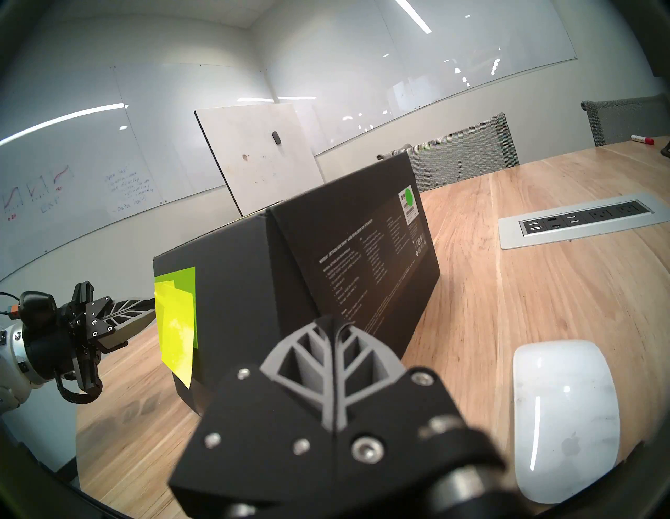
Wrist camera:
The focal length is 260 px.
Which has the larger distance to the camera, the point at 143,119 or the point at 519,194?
The point at 143,119.
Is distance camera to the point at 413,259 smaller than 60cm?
Yes.
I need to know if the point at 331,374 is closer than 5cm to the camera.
No.
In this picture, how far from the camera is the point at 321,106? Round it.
272cm.
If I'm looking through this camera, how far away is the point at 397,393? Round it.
7cm.
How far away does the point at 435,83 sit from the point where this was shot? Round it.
212cm.
